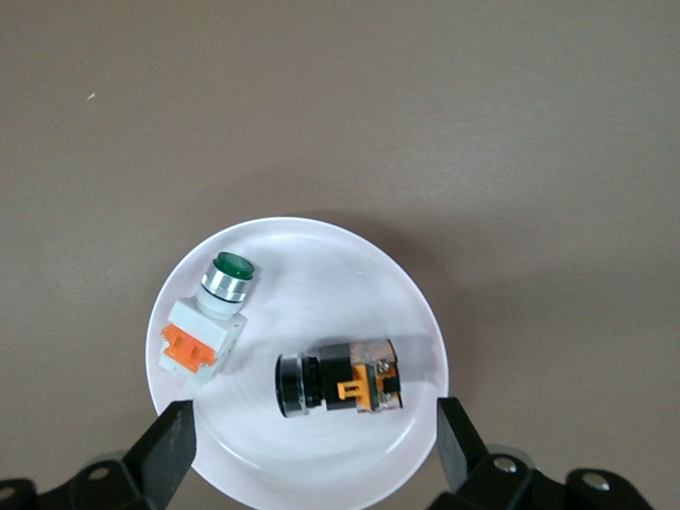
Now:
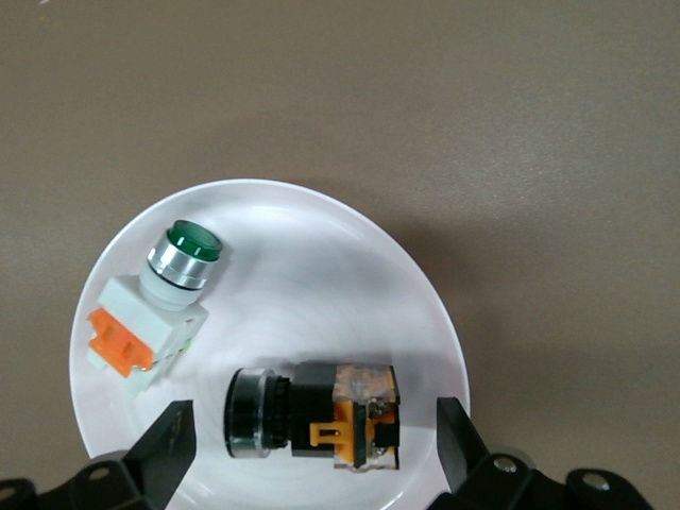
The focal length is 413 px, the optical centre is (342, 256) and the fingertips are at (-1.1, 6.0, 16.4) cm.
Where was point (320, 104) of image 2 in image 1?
[313, 155]
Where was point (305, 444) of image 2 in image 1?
[336, 398]
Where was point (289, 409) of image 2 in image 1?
[321, 377]
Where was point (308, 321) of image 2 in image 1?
[324, 315]
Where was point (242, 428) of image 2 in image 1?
[291, 394]
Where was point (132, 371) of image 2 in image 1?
[199, 367]
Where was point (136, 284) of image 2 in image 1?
[194, 303]
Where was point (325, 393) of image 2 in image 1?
[345, 362]
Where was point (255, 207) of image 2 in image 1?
[274, 236]
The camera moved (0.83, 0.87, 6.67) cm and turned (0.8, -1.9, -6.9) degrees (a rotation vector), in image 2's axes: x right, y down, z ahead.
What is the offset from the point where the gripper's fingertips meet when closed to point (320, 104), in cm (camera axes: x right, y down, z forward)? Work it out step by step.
Match in image 1: (313, 155)
Lens distortion: small
With the camera's turn undone = (313, 155) rotated by (-0.8, 1.9, 6.9) degrees = (339, 159)
Shift in y = 159 - 104 = 55 px
Pixels from centre = 159 - 256 = -97 px
Depth = (focal length · move down - pixels from centre · move ahead) / shift = (413 · 0.87 - (-97) · 6.67) / 55 = (359.31 - (-646.99)) / 55 = 1006.3 / 55 = 18.3 cm
Right of the camera = (x - centre x) · depth / focal length = (320 - 342) · 18.3 / 413 = -1.0 cm
Down from the camera = (y - centre y) · depth / focal length = (104 - 256) · 18.3 / 413 = -6.7 cm
Offset = (right, down, depth) - fingertips = (-1.0, -6.7, 18.3) - (-1.1, 6.0, 16.4) = (0.1, -12.7, 1.9) cm
Would the fingertips close on that exact spot? no
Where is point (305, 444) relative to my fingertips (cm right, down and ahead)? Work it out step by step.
Match in image 1: (336, 398)
Lens distortion: small
With the camera's turn undone = (336, 398) rotated by (-0.8, 1.9, 6.9) degrees = (332, 403)
Shift in y = 403 - 444 = -41 px
Pixels from centre = 403 - 256 = 147 px
Depth = (focal length · move down - pixels from centre · move ahead) / shift = (413 · 0.87 - 147 · 6.67) / (-41) = (359.31 - 980.49) / (-41) = -621.18 / (-41) = 15.2 cm
Right of the camera = (x - centre x) · depth / focal length = (305 - 342) · 15.2 / 413 = -1.4 cm
Down from the camera = (y - centre y) · depth / focal length = (444 - 256) · 15.2 / 413 = 6.9 cm
Offset = (right, down, depth) - fingertips = (-1.4, 6.9, 15.2) - (-1.1, 6.0, 16.4) = (-0.3, 0.9, -1.2) cm
Would the fingertips close on that exact spot? yes
